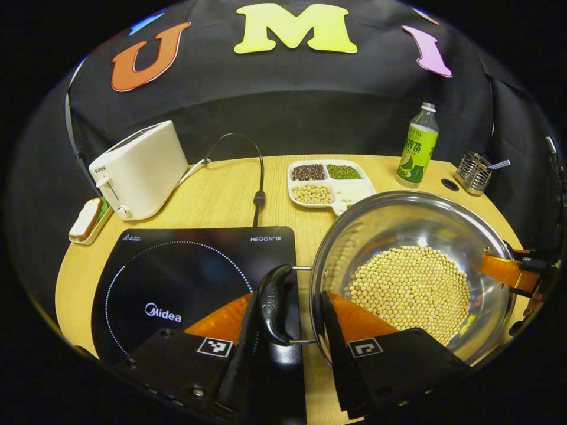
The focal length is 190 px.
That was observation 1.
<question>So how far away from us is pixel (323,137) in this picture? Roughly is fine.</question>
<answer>~51 centimeters</answer>
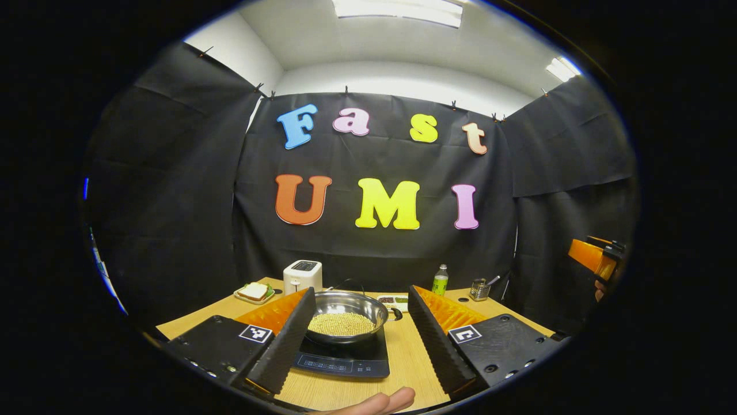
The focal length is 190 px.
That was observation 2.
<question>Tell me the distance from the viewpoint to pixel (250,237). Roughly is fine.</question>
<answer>~85 centimeters</answer>
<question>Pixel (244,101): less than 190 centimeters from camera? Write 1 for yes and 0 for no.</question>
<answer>1</answer>
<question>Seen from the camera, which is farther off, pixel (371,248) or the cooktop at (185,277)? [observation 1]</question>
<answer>Pixel (371,248)</answer>
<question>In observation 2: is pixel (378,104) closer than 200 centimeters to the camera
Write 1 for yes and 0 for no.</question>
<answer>1</answer>
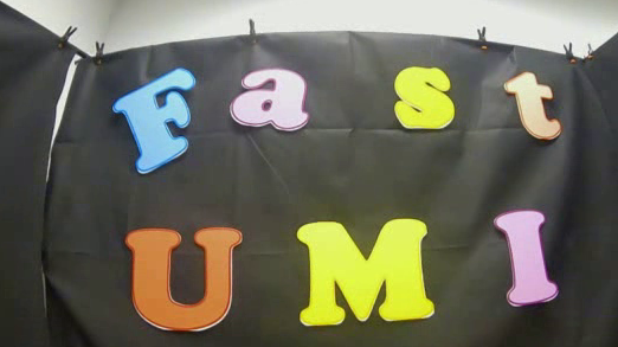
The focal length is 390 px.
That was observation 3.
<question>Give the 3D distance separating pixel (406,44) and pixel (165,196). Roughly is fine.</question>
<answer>~90 centimeters</answer>
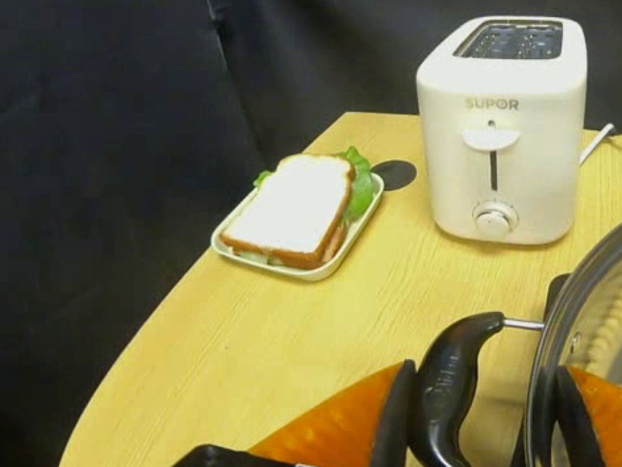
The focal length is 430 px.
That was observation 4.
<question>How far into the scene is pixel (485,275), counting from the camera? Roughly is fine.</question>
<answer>~29 centimeters</answer>
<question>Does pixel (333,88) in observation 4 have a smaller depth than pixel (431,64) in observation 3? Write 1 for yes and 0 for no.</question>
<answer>1</answer>
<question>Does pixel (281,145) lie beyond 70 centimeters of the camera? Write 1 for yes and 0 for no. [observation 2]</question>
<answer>1</answer>
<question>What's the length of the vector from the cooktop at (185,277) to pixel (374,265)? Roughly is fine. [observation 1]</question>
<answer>~21 centimeters</answer>
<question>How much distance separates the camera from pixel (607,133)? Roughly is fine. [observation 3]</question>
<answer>~94 centimeters</answer>
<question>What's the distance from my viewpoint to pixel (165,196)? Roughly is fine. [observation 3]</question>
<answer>~97 centimeters</answer>
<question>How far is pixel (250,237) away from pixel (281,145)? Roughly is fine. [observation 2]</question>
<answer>~62 centimeters</answer>
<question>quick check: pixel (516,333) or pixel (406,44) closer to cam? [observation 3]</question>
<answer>Pixel (516,333)</answer>
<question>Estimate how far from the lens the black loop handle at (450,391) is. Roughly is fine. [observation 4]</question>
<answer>~12 centimeters</answer>
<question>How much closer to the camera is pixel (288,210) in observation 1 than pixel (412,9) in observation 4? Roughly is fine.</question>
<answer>17 centimeters</answer>
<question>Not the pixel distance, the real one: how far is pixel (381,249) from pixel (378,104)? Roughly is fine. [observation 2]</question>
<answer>~101 centimeters</answer>
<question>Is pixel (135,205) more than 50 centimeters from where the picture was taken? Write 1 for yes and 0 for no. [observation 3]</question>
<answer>1</answer>
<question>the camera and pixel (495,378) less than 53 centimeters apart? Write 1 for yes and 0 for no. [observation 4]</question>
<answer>1</answer>
